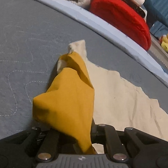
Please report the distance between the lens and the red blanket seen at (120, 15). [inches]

approximately 30.9 in

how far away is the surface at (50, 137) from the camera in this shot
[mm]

approximately 83 mm

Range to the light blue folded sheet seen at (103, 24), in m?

approximately 0.773 m

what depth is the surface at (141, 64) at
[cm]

approximately 84.0 cm

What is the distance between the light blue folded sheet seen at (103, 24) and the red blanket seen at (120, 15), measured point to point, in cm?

approximately 15.7 cm

